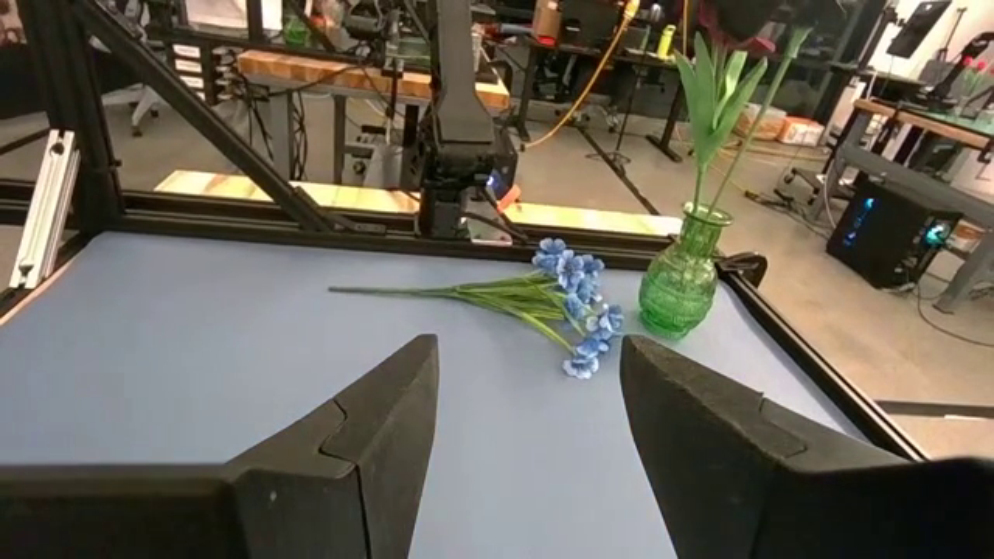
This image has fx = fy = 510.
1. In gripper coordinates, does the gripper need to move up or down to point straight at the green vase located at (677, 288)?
Down.
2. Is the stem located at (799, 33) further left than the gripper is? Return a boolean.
False
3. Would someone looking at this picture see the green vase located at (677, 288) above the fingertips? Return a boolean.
True.
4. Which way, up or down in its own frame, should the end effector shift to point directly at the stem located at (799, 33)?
Up.
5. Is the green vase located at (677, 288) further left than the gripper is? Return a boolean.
False
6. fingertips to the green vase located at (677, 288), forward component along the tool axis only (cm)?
~36 centimeters.
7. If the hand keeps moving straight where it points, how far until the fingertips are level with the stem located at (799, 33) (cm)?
~27 centimeters.
